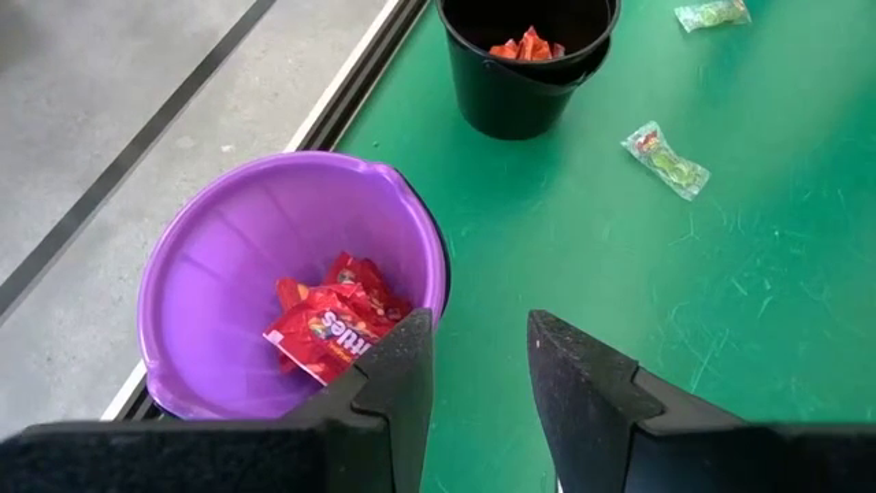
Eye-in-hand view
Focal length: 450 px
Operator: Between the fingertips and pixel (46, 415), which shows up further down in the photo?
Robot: pixel (46, 415)
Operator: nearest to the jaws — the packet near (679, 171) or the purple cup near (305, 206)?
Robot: purple cup
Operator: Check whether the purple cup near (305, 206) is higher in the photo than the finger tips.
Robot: yes
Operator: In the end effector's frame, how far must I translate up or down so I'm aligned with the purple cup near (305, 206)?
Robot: 0.020 m down
